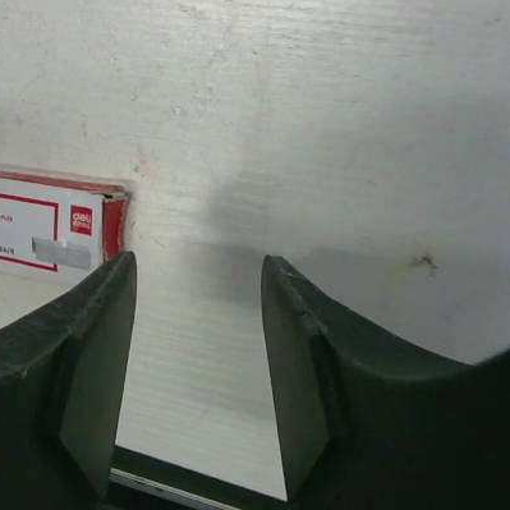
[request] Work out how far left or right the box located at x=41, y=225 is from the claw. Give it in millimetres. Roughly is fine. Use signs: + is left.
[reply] 60
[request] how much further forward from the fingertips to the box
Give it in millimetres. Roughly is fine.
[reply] 33
